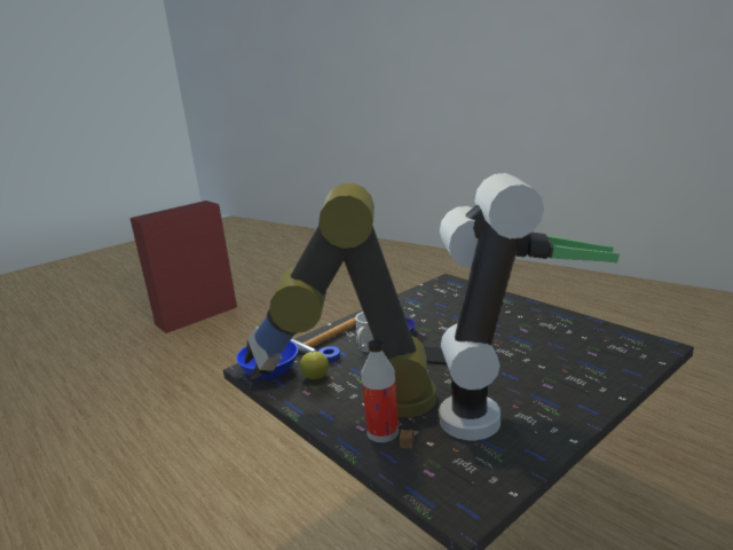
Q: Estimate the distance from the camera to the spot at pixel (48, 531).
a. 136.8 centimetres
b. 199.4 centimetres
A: b
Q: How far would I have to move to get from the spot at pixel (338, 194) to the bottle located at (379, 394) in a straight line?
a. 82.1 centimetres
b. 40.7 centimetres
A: b
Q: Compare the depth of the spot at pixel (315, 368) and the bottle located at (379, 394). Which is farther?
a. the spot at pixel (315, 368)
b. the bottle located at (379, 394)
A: a
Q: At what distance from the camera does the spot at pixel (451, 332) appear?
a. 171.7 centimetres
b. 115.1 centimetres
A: b
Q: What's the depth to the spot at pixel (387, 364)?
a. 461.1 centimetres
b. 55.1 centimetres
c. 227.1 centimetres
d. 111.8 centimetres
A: d
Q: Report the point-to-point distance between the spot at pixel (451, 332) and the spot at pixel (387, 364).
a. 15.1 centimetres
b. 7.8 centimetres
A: a
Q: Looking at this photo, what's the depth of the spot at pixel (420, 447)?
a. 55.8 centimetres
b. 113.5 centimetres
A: b
